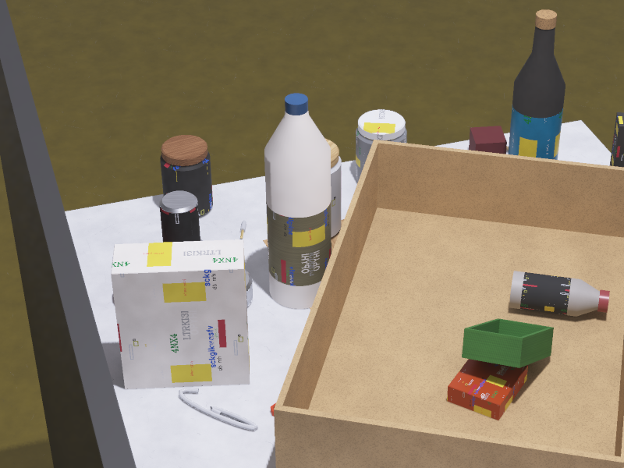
Tell me the distance from the viewpoint to the tray @ (505,345).
Answer: 5.6 feet
If you stretched a string from the tray @ (505,345) straight to the bottle @ (555,295), how long would it be?
Answer: 0.6 feet
What depth does the camera see the bottle @ (555,295) at?
Answer: 6.1 feet
Say how far the point at (561,301) is from the point at (370,129).
Answer: 1.4 feet
From where the camera is, is the point at (462,207) the more distant one compared to the point at (152,342)?
Answer: yes
Depth of the point at (370,129) from the viewer?
Answer: 6.9 feet
